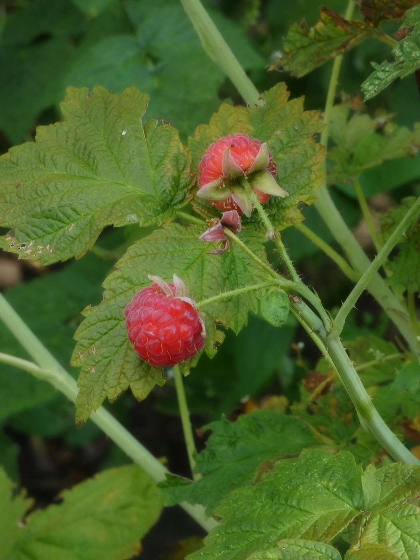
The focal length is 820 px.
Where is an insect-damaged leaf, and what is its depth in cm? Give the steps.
Pixel: (130, 278)
Edges: (77, 402), (251, 231)
Size in the image = √((251 − 77)² + (402 − 231)²) = 244 px
Physical size ≈ 5.6 cm
Depth = focal length × physical size / size in the image = 820 × 5.6 / 244 = 18.8 cm
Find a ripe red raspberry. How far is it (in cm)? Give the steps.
Pixel: (165, 323)
Edges: (151, 277), (176, 363)
Size in the image = √((176 − 151)² + (363 − 277)²) = 90 px
Physical size ≈ 2.0 cm
Depth = focal length × physical size / size in the image = 820 × 2.0 / 90 = 18.2 cm
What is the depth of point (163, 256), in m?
0.19
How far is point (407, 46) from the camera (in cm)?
18.6
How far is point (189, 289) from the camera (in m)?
0.19
